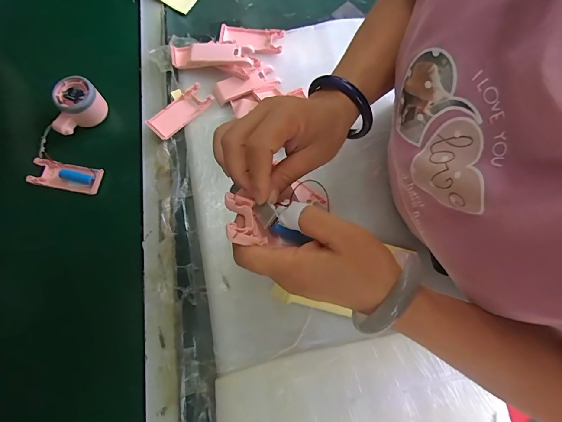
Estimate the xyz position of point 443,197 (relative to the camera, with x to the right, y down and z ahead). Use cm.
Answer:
(12.9, -1.1, 26.9)

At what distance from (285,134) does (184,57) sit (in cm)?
40.0

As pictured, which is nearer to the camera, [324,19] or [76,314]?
[76,314]

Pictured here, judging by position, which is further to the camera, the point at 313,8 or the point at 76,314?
the point at 313,8

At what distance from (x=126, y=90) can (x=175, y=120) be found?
0.999 feet

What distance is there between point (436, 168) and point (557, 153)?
0.086 meters

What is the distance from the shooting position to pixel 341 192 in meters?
0.521

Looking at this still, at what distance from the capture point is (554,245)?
7.82 inches

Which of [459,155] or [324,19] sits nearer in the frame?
[459,155]

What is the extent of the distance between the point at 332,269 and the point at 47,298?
488mm

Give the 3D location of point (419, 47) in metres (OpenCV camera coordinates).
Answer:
(0.104, -0.123, 0.257)

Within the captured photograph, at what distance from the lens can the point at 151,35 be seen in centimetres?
58.2

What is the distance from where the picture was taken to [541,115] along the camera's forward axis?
193 mm

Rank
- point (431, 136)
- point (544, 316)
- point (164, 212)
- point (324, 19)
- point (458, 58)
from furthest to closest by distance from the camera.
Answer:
point (324, 19)
point (164, 212)
point (431, 136)
point (458, 58)
point (544, 316)

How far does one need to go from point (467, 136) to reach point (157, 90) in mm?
476

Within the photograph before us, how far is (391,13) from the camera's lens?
0.324 meters

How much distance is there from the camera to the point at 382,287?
0.775 ft

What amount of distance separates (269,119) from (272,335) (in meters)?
0.304

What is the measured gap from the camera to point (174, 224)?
18.87 inches

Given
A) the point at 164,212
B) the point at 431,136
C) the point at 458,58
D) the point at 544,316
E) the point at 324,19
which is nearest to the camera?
the point at 544,316

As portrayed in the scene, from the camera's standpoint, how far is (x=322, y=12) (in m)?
0.611

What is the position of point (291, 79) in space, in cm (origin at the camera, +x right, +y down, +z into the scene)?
(1.6, -21.4, 55.1)

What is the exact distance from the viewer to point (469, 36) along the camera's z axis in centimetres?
22.7
